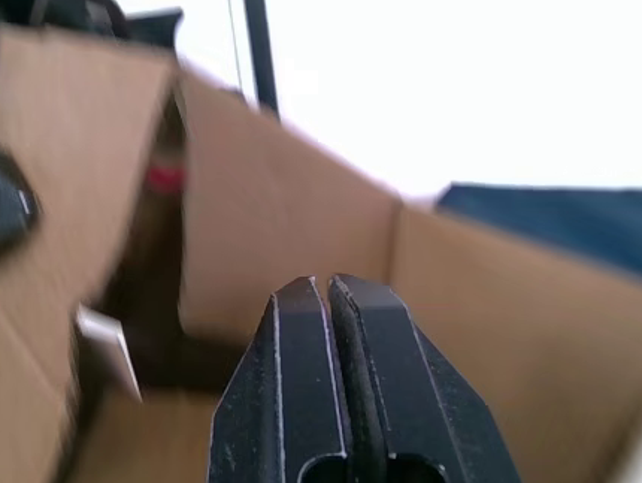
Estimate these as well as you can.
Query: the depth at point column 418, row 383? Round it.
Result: 3 inches
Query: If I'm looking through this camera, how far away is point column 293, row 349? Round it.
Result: 3 inches
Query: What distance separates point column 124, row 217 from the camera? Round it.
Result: 4 inches
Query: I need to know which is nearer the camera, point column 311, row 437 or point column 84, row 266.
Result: Point column 311, row 437
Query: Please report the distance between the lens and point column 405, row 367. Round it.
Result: 3 inches
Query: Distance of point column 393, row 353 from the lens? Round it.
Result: 3 inches
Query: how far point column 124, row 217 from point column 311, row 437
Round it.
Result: 2 inches
